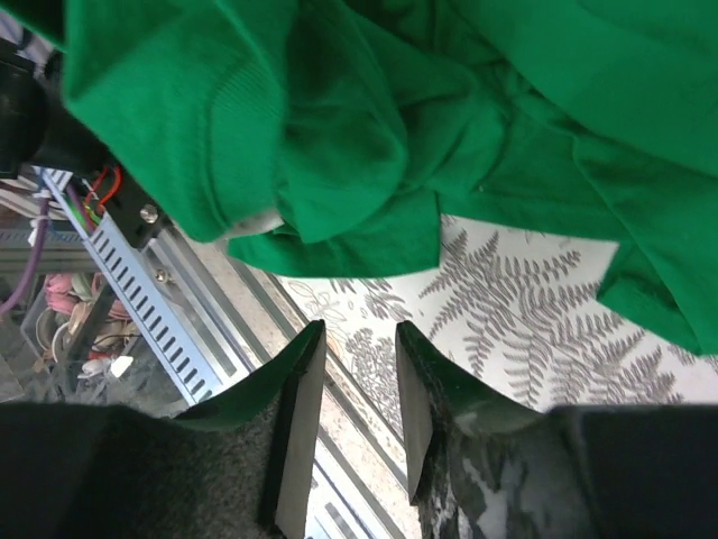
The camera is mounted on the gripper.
Please report the distance between the lens and the surface at (x=642, y=329). [cm] Return JSON.
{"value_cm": 23.2}

which of the surface at (x=51, y=266) and the surface at (x=499, y=39) does the camera see from farther away
Return JSON.
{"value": "surface at (x=51, y=266)"}

If you measured from the camera, would the surface at (x=312, y=332) or the surface at (x=663, y=46) be closer? Return JSON.
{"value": "surface at (x=312, y=332)"}

Quick sanity check: the surface at (x=688, y=60) more than 50 centimeters out from the camera? Return JSON.
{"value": false}

What's the range from the camera to the surface at (x=204, y=145)? [cm] Return JSON.
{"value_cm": 10.7}

Tell me how far it is between the surface at (x=312, y=332) and the surface at (x=51, y=266). [cm] Return JSON.
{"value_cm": 109.1}

